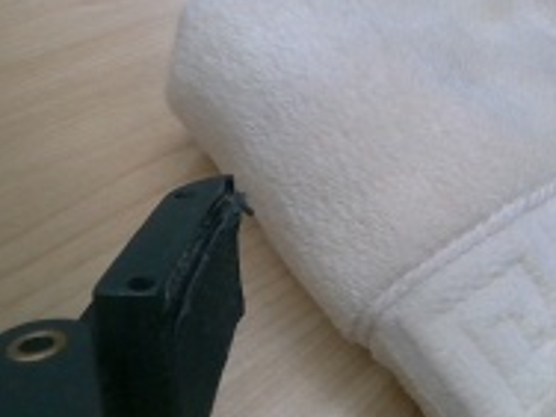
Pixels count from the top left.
Operator: What distance separates the point at x=356, y=264 from the camera?
Robot: Close to 167mm.
Operator: Give me the range from the camera to the point at x=356, y=170.
Robot: The point at x=356, y=170 sits about 174mm away.
Operator: From the camera's viewpoint, is the point at x=326, y=273 closer in than the point at x=152, y=409?
Robot: no
Operator: Please compute the straight-line distance between the point at x=356, y=264 and the point at x=279, y=297.
Robot: They're about 42mm apart.
